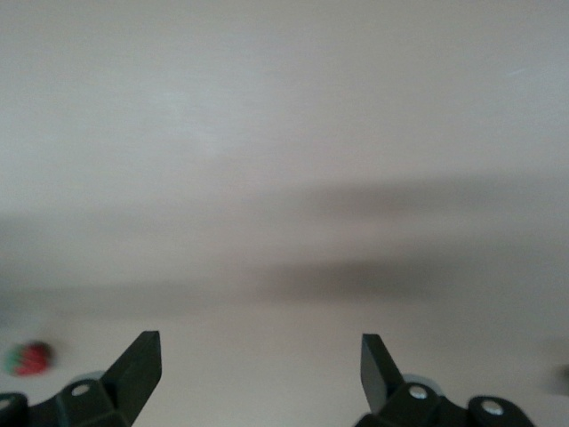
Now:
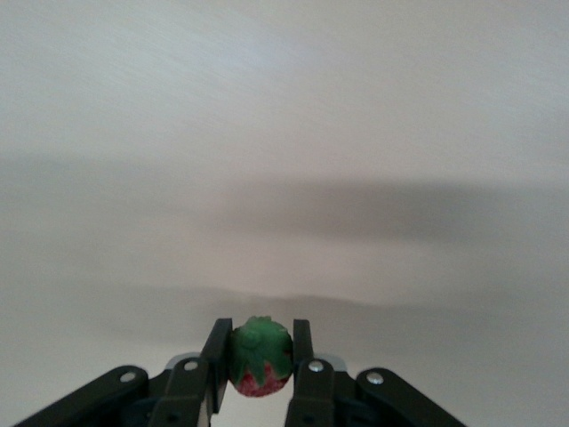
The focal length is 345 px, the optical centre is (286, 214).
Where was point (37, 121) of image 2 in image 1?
[328, 247]
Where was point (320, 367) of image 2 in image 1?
on the gripper
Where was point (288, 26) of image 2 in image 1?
[478, 180]
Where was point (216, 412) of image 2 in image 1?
on the gripper
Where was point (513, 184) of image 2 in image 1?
out of view
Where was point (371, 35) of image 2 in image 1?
[526, 180]
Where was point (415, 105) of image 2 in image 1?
[554, 213]
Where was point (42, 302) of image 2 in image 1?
[324, 353]
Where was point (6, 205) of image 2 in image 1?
[305, 297]
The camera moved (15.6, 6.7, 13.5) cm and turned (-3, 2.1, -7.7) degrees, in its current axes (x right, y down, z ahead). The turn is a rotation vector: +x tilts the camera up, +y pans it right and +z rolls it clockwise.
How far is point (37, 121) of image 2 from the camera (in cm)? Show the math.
Match in image 1: (328, 247)
Lens distortion: small
Without the rotation = (328, 247) rotated by (3, -2.1, 7.7) degrees = (312, 233)
Parallax in x = 312 - 37 = 275 px
Pixels from centre = 312 - 286 = 26 px
Depth = (focal length · move right - pixels from centre · move ahead) / parallax = (345 · 15.6 - 26 · 13.5) / 275 = (5382 - 351) / 275 = 5031 / 275 = 18.3 cm
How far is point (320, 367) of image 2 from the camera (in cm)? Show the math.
Match in image 1: it moves with the camera, so can't triangulate
Depth ≈ 11.6 cm
